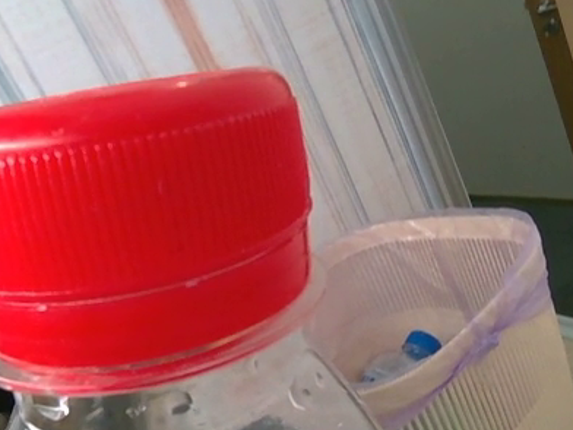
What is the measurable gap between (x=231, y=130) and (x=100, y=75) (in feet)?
2.18

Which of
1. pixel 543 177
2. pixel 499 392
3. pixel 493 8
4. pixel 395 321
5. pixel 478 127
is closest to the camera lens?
pixel 499 392

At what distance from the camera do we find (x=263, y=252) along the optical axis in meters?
0.06

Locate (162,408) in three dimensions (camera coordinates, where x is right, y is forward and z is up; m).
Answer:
(-0.013, 0.058, -0.020)

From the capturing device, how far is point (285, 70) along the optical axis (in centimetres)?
77.7

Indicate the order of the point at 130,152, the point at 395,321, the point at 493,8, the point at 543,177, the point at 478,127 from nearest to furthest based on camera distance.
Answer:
the point at 130,152 → the point at 395,321 → the point at 493,8 → the point at 543,177 → the point at 478,127

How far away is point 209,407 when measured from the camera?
6.0 centimetres

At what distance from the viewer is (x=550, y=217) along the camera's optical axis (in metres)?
2.65

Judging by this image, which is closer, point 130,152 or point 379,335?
point 130,152

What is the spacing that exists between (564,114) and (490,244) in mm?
1491

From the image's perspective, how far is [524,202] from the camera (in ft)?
9.50

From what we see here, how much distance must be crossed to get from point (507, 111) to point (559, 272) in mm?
807

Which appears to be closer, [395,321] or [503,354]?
[503,354]

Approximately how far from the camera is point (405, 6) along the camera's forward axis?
9.346 ft

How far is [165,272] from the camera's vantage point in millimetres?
55

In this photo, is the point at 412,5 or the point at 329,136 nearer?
the point at 329,136

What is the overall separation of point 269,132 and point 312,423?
1.34 inches

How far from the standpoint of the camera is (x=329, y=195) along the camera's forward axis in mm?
818

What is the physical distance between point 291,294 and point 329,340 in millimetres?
572

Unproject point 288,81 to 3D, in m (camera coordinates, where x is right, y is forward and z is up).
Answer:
(0.001, 0.780, 0.175)

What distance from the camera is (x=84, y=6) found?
65.6cm

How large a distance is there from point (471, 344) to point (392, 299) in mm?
253

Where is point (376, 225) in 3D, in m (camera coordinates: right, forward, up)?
(0.093, 0.621, -0.013)
